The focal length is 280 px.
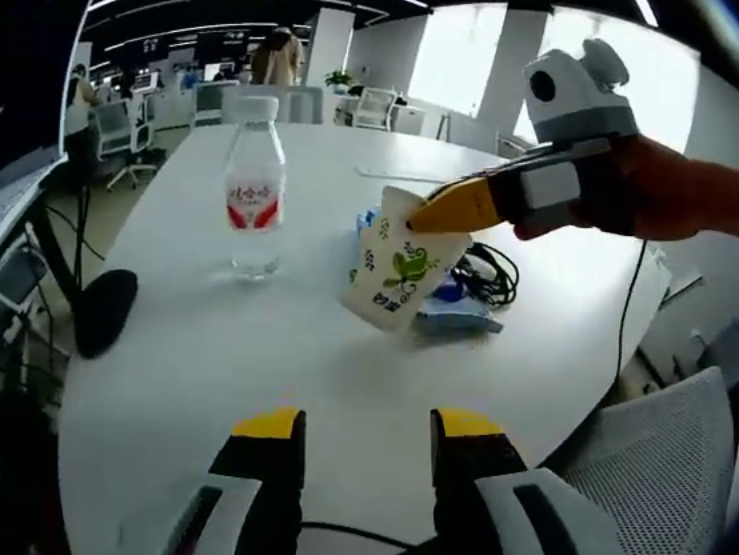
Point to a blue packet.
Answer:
(460,312)

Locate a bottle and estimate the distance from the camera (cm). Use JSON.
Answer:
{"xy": [255, 198], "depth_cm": 21.2}

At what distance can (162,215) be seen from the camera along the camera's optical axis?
333mm

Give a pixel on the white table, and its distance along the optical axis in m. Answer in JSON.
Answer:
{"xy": [200, 358], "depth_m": 0.192}

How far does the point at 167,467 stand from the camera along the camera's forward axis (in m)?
0.118

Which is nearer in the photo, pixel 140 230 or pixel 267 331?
pixel 267 331

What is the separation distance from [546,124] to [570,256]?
19.77 inches

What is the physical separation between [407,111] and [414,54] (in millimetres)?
1813

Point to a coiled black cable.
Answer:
(487, 275)

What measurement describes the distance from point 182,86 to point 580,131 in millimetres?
5285

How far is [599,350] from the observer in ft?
0.974

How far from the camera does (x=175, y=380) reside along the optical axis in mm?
169

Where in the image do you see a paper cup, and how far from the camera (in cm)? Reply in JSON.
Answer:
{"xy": [400, 271], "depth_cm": 16.9}

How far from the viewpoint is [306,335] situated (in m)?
0.237

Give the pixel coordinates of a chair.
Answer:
(652, 438)

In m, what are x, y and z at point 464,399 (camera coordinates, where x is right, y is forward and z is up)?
(0.081, 0.214, -0.103)

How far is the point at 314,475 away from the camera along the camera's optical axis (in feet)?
0.481

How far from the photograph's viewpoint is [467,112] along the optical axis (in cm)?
311.8

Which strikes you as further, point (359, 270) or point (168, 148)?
point (168, 148)

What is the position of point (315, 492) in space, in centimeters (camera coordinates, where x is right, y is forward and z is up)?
(-3.4, 13.7, -13.5)

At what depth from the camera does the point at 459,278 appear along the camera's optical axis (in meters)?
0.309

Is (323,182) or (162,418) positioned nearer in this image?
(162,418)

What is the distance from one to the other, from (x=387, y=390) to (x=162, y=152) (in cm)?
353.8
